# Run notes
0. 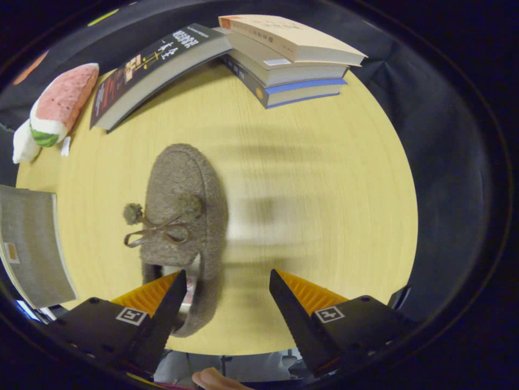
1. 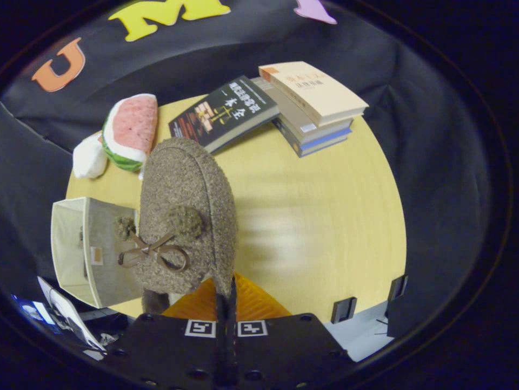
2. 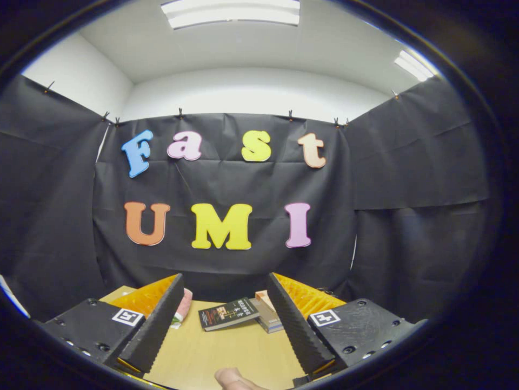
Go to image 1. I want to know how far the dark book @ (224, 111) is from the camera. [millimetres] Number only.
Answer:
343
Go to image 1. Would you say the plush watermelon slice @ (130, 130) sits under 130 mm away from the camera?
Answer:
Nope
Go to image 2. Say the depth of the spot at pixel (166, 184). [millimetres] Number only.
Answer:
995
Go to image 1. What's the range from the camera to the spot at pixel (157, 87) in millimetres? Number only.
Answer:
453
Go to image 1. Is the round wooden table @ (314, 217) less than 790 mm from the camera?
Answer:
Yep
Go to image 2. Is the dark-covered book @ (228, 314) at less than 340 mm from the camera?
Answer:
Nope
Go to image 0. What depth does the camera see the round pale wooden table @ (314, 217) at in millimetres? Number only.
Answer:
205
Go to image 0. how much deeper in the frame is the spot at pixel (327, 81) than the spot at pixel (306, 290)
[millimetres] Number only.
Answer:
89
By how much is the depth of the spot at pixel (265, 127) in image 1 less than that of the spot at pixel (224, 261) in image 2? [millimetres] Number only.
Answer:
505
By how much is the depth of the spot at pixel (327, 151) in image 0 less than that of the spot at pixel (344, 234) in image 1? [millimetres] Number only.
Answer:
116
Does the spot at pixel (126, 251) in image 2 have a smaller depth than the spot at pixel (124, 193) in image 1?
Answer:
Nope
